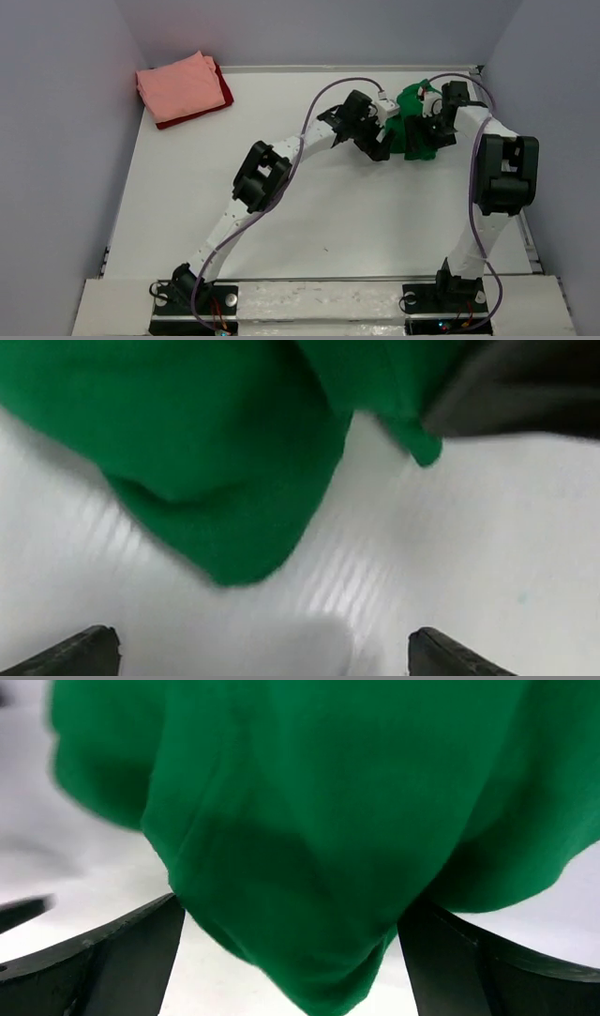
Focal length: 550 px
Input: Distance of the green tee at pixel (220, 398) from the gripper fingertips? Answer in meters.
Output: roughly 0.062 m
